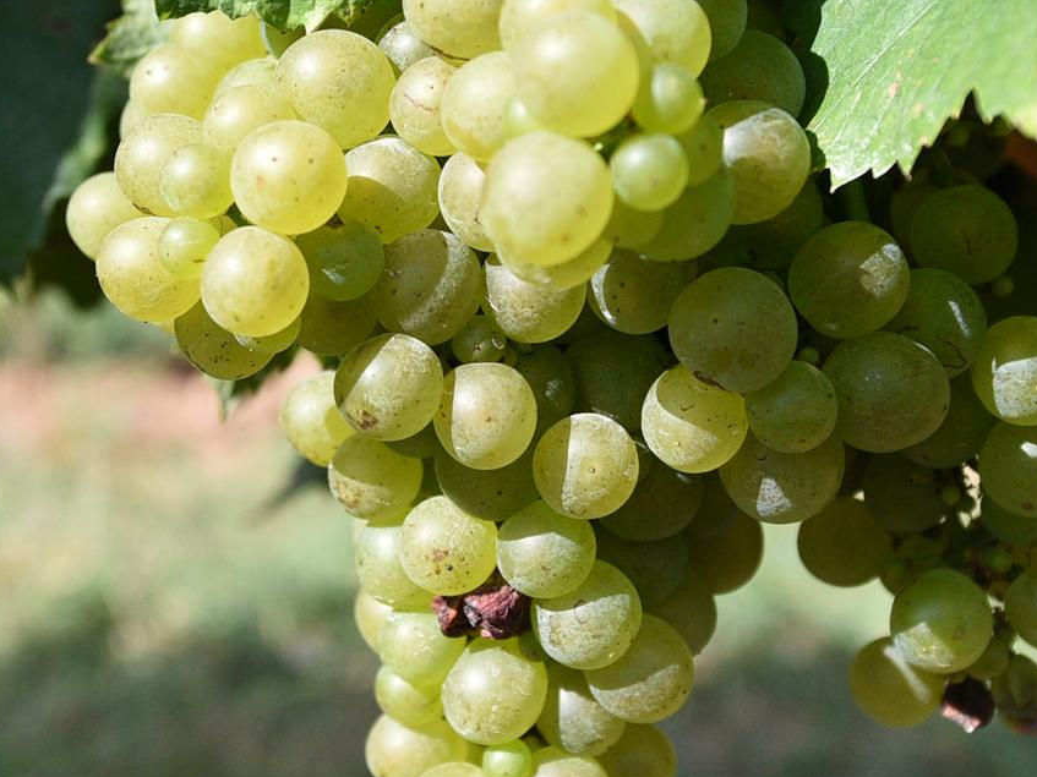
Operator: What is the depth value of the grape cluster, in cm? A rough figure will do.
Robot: Around 25 centimetres.
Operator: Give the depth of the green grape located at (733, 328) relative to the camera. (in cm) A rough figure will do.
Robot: Around 23 centimetres.
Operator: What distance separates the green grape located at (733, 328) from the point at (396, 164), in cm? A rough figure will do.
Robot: Around 4 centimetres.
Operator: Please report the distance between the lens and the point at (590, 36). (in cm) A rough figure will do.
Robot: Around 21 centimetres.
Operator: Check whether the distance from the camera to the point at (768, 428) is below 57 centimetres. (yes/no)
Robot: Yes.
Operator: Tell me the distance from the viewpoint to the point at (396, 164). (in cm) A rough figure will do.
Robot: Around 24 centimetres.
